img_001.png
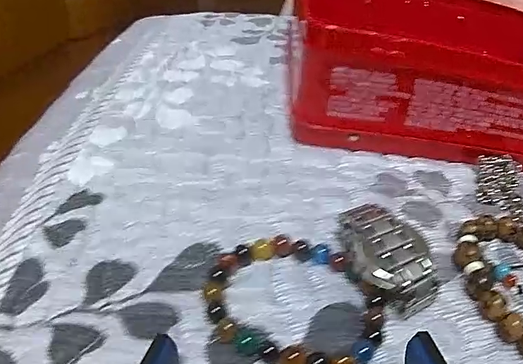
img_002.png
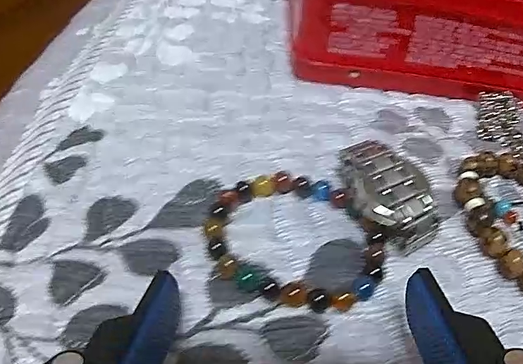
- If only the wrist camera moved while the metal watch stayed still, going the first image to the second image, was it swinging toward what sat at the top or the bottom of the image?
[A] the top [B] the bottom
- [B] the bottom
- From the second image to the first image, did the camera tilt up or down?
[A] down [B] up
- [B] up
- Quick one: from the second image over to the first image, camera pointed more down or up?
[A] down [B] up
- [B] up
